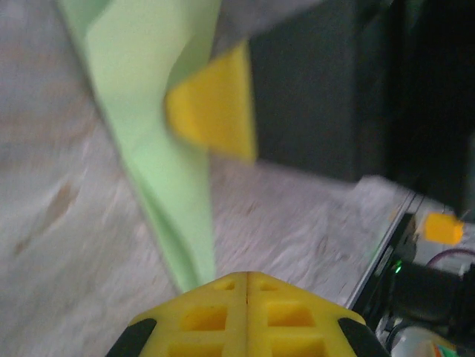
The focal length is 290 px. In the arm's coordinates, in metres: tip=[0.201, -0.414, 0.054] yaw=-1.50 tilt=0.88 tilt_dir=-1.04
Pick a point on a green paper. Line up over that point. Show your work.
Green paper: at (139, 46)
Spot straight below the gripper: (174, 257)
Offset right in the picture: about -0.014 m
Offset up in the picture: about 0.079 m
Picture right, in the arm's axes = (cos(yaw), sin(yaw)) = (cos(-1.50), sin(-1.50)) = (0.071, -0.997)
Picture up, in the arm's axes = (-sin(yaw), cos(yaw)) = (0.997, 0.071)
Move = offset right * picture right + offset up * picture up = -0.014 * (0.071, -0.997) + 0.079 * (0.997, 0.071) = (0.078, 0.020) m
New position = tip + move = (0.201, -0.414) + (0.078, 0.020) = (0.279, -0.394) m
Length of the move = sqrt(0.078^2 + 0.020^2) = 0.081 m
Lined up to begin with (within 0.02 m)? 0.081 >= 0.02, so no
